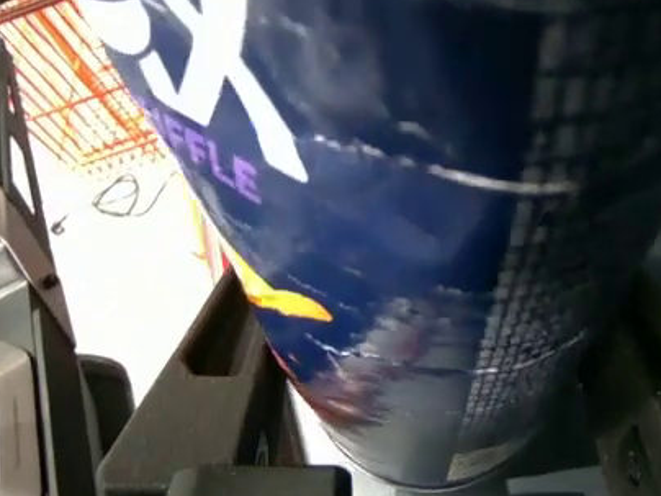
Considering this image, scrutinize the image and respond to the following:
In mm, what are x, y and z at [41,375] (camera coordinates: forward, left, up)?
(332, 165, -74)

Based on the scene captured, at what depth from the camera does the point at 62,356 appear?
1.186 feet

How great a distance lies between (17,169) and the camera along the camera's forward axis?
0.43 metres

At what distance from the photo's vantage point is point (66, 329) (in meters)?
0.38

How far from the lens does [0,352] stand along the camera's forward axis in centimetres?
34.1

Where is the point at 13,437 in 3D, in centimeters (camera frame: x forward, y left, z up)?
(30.2, 16.4, -9.9)

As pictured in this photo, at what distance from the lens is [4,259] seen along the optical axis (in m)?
0.38

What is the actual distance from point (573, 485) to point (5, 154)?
1.446ft

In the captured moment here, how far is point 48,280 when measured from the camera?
39.4 cm

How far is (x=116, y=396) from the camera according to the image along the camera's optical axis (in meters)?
0.40

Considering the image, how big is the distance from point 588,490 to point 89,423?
1.037ft

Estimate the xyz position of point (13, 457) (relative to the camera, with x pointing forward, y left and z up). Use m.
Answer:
(0.296, 0.160, -0.107)

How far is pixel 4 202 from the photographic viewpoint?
0.39 metres

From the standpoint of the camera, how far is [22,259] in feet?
1.24
